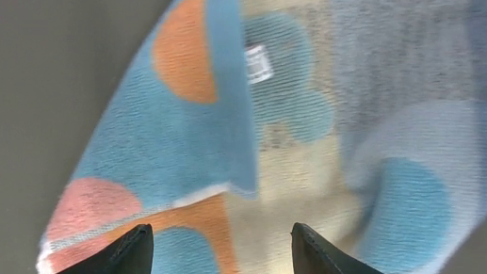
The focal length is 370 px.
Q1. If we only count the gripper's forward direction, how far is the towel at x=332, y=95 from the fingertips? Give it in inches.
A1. About 2.3 inches along the axis.

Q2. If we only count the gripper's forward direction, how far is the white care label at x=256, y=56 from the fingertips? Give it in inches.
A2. About 2.6 inches along the axis.

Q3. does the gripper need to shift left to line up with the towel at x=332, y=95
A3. nope

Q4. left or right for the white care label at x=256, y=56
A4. That's right.

